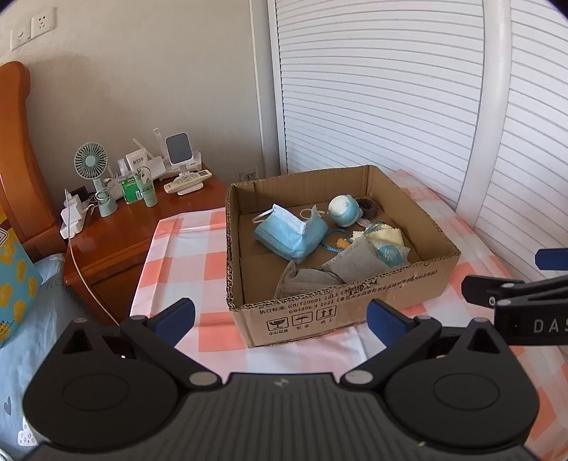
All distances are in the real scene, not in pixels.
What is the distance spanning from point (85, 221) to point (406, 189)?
818 mm

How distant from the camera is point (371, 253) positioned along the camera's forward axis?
299 millimetres

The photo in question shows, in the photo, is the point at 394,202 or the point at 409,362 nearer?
the point at 409,362

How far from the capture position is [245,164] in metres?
1.026

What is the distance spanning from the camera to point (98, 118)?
62.8cm

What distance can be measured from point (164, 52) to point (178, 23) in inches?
4.44

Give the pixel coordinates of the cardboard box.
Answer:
[341,283]

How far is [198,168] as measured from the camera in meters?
0.755

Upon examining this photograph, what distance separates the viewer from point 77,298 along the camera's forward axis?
494mm

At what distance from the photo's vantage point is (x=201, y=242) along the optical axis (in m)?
0.413

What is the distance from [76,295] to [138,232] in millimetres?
239

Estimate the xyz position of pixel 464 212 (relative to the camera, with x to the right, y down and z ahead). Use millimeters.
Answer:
(350, -47, 417)

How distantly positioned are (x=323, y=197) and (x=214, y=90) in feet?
2.086

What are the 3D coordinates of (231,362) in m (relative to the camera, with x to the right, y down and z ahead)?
(-0.052, 0.133, 0.255)

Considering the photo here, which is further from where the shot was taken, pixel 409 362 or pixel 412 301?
pixel 412 301

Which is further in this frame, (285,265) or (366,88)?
(366,88)

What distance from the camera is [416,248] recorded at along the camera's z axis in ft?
1.094

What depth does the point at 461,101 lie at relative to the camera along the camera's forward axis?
0.360 metres
